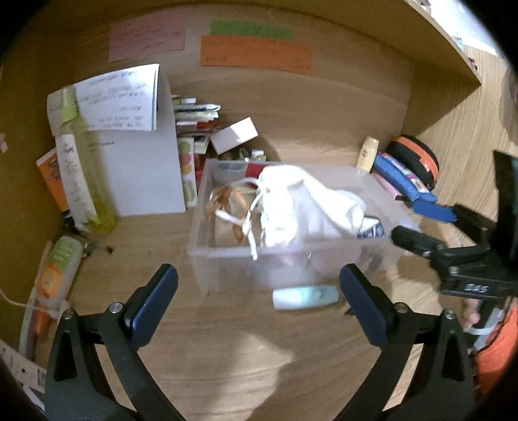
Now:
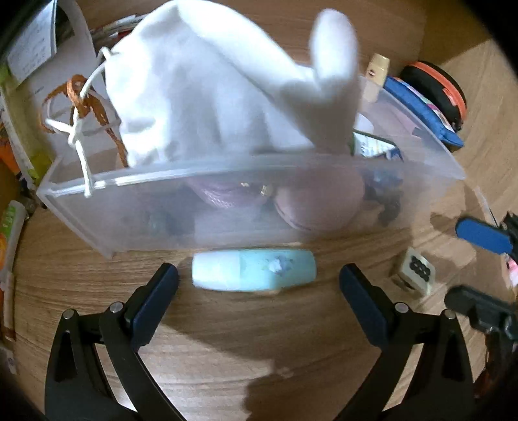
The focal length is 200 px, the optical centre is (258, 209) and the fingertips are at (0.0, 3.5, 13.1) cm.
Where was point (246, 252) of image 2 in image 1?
[301, 288]
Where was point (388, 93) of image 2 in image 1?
[376, 174]
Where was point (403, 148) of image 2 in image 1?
[384, 221]
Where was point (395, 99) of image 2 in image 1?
[381, 180]
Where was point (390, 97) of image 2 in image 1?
[378, 180]
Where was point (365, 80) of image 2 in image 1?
[361, 172]
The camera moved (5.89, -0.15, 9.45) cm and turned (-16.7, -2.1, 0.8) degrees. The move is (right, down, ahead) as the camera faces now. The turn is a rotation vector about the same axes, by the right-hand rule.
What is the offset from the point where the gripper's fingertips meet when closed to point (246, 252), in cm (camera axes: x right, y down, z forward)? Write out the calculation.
Match in image 1: (301, 288)
Lens distortion: too large to triangulate
Estimated depth ≈ 11.1 cm
Right of the camera = (x - centre x) × depth / focal length = (246 - 258) × 11.1 / 200 = -0.7 cm
Down from the camera = (y - centre y) × depth / focal length = (252 - 209) × 11.1 / 200 = 2.4 cm
Offset = (right, down, depth) - fingertips = (-0.7, 2.4, 11.1) - (0.0, 3.5, 13.1) = (-0.7, -1.1, -2.0) cm
Between the fingers? maybe
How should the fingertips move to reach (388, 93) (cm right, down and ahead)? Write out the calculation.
Match in image 1: (376, 174)
Lens distortion: too large to triangulate
Estimated depth ≈ 14.3 cm
Right of the camera ≈ 13.0 cm
Down from the camera ≈ -11.7 cm
Offset = (right, down, depth) - fingertips = (13.0, -11.7, 14.3) - (0.0, 3.5, 13.1) = (13.0, -15.2, 1.2) cm
Between the fingers? no
